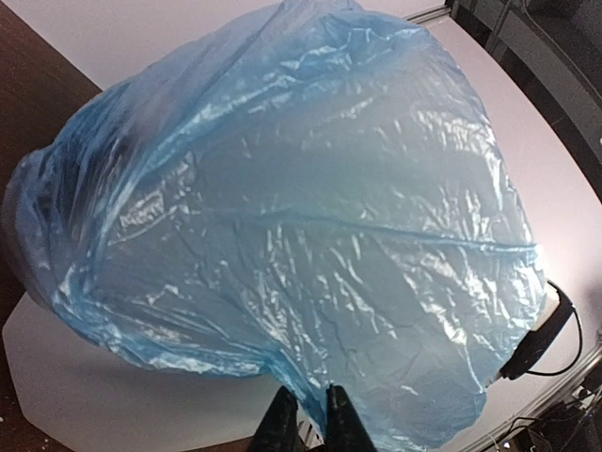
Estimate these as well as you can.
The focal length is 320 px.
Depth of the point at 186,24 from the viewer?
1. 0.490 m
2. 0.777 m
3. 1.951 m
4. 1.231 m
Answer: 1
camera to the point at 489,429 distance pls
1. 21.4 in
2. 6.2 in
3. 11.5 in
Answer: 1
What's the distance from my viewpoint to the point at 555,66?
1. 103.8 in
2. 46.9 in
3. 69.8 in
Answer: 3
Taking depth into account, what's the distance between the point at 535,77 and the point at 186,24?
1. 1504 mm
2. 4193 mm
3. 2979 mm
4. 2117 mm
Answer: 3
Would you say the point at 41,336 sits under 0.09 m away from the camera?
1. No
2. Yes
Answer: 1
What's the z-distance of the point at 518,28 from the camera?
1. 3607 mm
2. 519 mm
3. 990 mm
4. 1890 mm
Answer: 4
